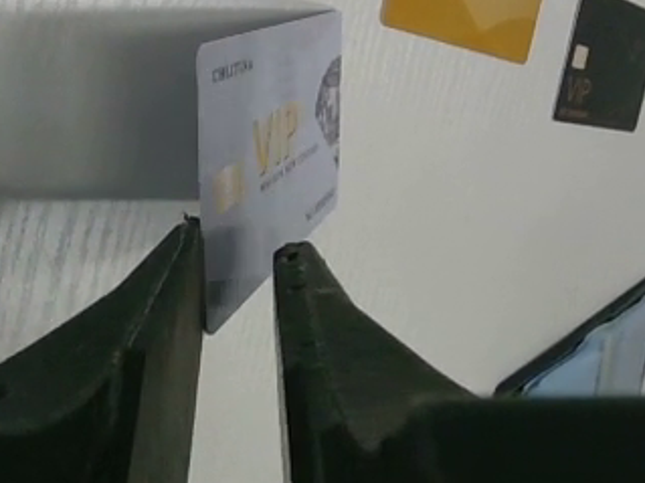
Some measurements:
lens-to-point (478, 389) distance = 325 millimeters
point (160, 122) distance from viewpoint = 172 millimeters
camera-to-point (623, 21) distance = 330 millimeters
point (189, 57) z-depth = 172 millimeters
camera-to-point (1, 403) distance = 75 millimeters
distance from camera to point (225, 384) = 214 millimeters
